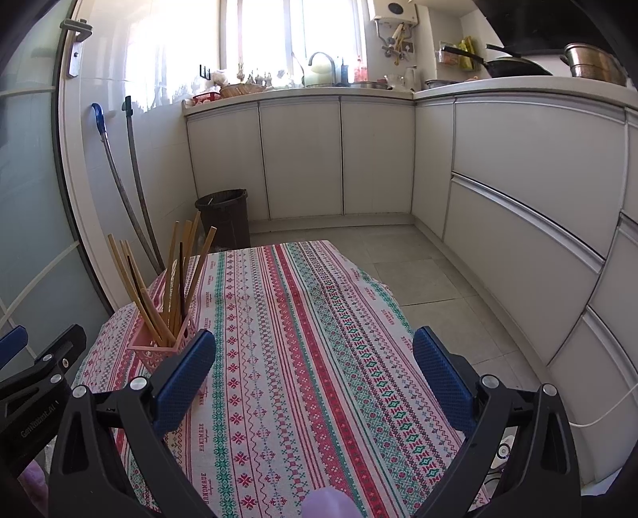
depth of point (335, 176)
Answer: 122.2 cm
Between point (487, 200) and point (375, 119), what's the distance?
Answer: 71.3 cm
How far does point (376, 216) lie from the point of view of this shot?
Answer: 134.9 cm
